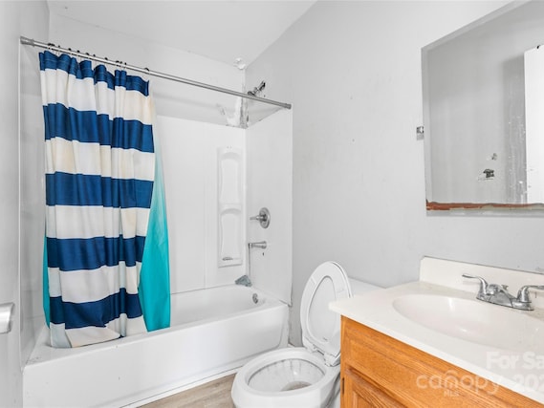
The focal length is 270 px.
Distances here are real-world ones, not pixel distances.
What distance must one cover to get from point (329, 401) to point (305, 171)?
1.27m

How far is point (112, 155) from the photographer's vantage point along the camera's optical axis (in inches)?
67.1

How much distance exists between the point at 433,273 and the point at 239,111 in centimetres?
217

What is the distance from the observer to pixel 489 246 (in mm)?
973

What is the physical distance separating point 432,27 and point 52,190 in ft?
6.53

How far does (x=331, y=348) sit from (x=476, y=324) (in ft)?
2.05

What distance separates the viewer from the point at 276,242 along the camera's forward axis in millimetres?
2136

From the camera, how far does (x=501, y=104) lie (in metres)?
0.94

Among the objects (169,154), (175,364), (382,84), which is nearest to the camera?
(382,84)

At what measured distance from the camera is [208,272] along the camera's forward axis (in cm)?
243

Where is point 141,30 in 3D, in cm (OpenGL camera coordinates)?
(-101, 136, -217)

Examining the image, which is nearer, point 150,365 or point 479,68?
point 479,68

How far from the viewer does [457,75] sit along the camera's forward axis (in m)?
1.07

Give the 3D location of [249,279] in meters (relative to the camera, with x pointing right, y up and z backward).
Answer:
(-0.21, -0.68, -2.48)

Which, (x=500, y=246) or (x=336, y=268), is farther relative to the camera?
(x=336, y=268)

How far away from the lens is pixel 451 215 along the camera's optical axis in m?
1.09

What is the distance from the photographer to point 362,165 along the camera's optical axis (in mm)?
1454

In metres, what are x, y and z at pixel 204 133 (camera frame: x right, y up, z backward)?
(-0.59, 0.62, -2.41)

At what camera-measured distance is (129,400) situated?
1519mm

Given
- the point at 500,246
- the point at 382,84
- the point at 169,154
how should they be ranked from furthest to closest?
the point at 169,154 > the point at 382,84 > the point at 500,246

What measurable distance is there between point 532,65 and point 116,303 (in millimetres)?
2241

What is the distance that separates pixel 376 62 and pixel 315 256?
115 cm
